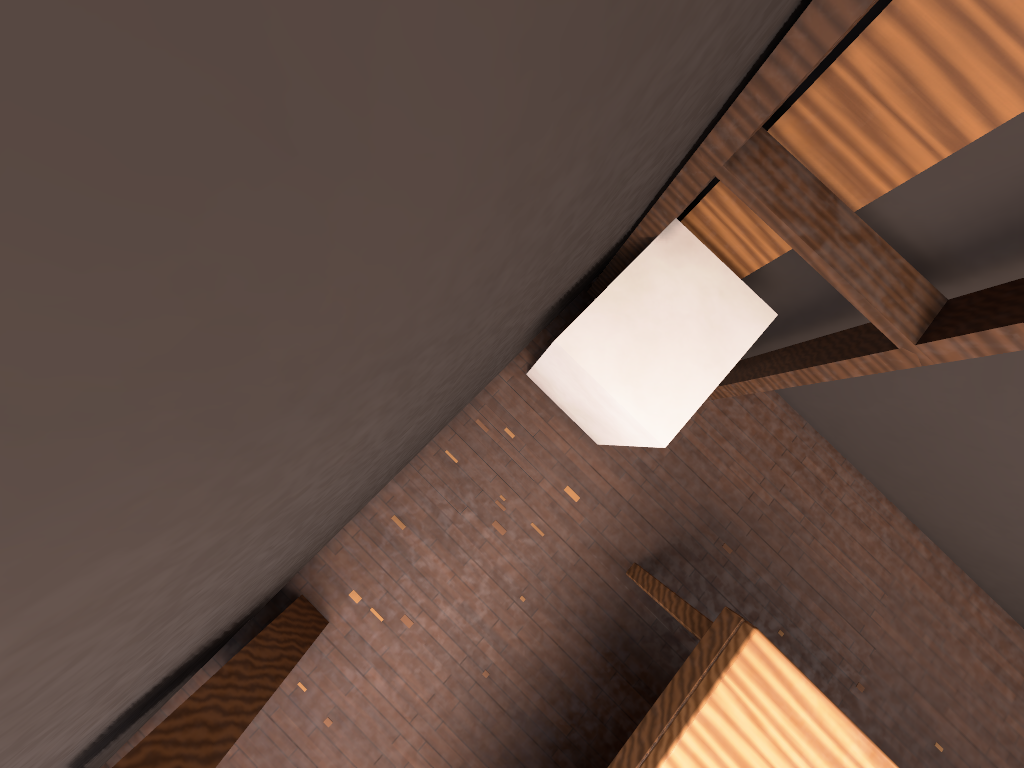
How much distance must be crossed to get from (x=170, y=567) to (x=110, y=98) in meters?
0.48

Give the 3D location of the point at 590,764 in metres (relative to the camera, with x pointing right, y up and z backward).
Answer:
(0.346, -1.679, -1.596)

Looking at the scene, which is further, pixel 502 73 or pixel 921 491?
pixel 921 491

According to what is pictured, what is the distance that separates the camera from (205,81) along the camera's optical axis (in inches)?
4.37

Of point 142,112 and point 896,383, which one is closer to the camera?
point 142,112

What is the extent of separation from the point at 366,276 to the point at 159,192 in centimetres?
13.6

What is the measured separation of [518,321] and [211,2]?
89.5 cm

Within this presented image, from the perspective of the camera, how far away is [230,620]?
1.08 m

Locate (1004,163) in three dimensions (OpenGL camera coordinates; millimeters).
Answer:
(1150, 515, -845)

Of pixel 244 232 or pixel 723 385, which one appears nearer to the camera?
pixel 244 232

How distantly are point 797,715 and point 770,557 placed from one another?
39.66 inches

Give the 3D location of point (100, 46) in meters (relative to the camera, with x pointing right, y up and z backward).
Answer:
(-0.103, 0.084, -0.091)

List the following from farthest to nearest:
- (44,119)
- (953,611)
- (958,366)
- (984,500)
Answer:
1. (953,611)
2. (984,500)
3. (958,366)
4. (44,119)

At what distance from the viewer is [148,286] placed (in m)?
0.14

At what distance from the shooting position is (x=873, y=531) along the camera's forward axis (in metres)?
1.90

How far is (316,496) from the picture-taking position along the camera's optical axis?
690mm

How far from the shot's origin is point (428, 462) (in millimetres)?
1713

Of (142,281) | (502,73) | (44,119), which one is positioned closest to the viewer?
(44,119)

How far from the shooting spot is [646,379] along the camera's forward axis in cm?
119.9

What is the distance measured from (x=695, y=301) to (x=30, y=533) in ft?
4.73

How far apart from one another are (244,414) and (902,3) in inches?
49.93

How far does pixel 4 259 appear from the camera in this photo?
10.7 cm

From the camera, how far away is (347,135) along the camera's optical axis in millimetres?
162
